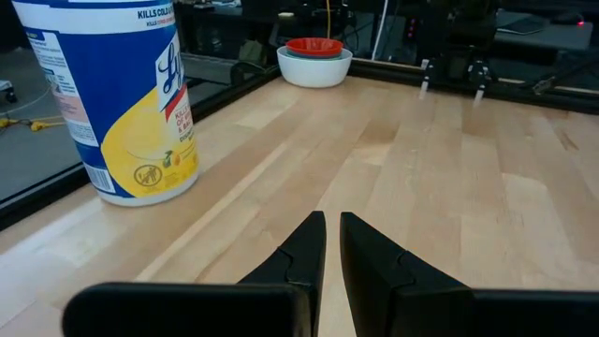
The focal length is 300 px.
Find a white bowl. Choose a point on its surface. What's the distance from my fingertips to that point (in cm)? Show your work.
Where the fingertips would meet: pixel (330, 224), depth ≈ 11.0 cm
White bowl: pixel (306, 73), depth ≈ 60.0 cm
Ahead = object depth − fingertip depth = 60.0 − 11.0 = 49.0 cm
Right of the fingertips ≈ -0.2 cm
Down from the fingertips ≈ -21.4 cm
Distance = √(ahead² + right² + down²) = √(49.0² + (-0.2)² + (-21.4)²) = 53.5 cm
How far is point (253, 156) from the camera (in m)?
0.392
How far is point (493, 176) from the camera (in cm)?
37.6
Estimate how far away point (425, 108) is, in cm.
56.0
